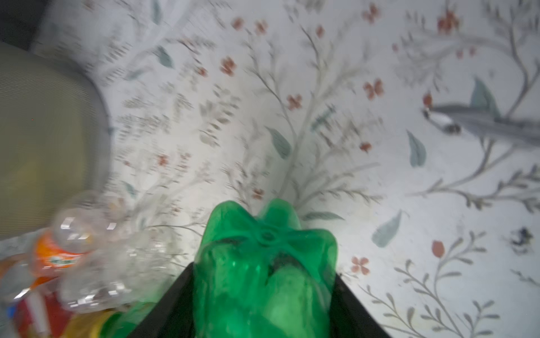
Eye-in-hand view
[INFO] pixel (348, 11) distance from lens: 15.2 centimetres
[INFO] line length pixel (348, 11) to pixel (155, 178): 25.3 centimetres
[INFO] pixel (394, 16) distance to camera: 14.1 centimetres
